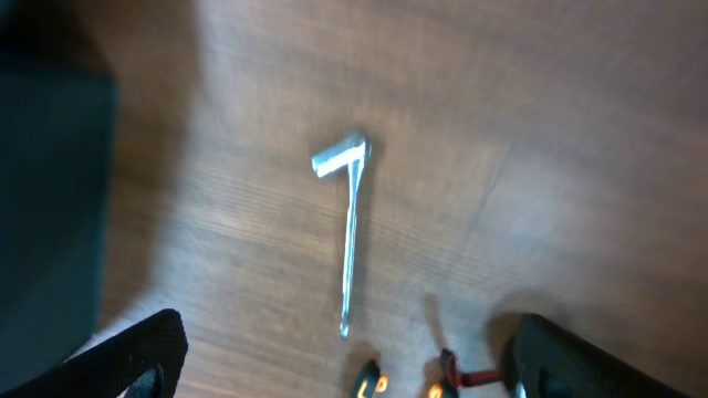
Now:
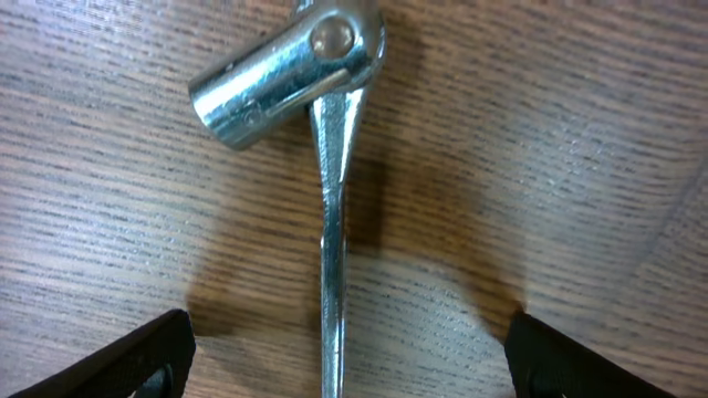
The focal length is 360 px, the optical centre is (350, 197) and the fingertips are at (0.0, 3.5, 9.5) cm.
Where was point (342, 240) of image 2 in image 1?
[355, 213]
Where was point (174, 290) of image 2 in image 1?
[281, 238]
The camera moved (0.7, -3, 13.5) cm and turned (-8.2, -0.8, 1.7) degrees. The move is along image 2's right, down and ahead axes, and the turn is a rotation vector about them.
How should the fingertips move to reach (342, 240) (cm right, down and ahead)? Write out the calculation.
Same point in image 1: (355, 213)
Lens distortion: small
Corrected for the turn = (355, 213) rotated by (8.2, 0.8, -1.7) degrees = (360, 161)
Parallax in y = 161 - 240 = -79 px
Pixels from centre = 161 - 197 = -36 px
Depth = (focal length * move down - pixels from centre * move ahead) / parallax = (360 * (-3) - (-36) * 13.5) / (-79) = (-1080 - (-486)) / (-79) = -594 / (-79) = 7.5 cm
Right of the camera = (x - centre x) * depth / focal length = (342 - 350) * 7.5 / 360 = -0.2 cm
Down from the camera = (y - centre y) * depth / focal length = (240 - 197) * 7.5 / 360 = 0.9 cm
Offset = (right, down, depth) - fingertips = (-0.2, 0.9, 7.5) - (0.0, 3.5, 9.5) = (-0.2, -2.6, -2.0) cm
Would closing now pinch that exact spot? no
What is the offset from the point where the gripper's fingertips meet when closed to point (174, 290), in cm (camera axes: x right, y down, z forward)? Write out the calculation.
Same point in image 1: (281, 238)
Lens distortion: small
Corrected for the turn = (281, 238) rotated by (8.2, 0.8, -1.7) degrees = (287, 188)
Parallax in x = 287 - 174 = 113 px
Pixels from centre = 287 - 350 = -63 px
Depth = (focal length * move right - pixels from centre * move ahead) / parallax = (360 * 0.7 - (-63) * 13.5) / 113 = (252 - (-850.5)) / 113 = 1102.5 / 113 = 9.8 cm
Right of the camera = (x - centre x) * depth / focal length = (174 - 350) * 9.8 / 360 = -4.8 cm
Down from the camera = (y - centre y) * depth / focal length = (290 - 197) * 9.8 / 360 = 2.5 cm
Offset = (right, down, depth) - fingertips = (-4.8, 2.5, 9.8) - (0.0, 3.5, 9.5) = (-4.8, -1.0, 0.3) cm
Would closing now pinch that exact spot? maybe
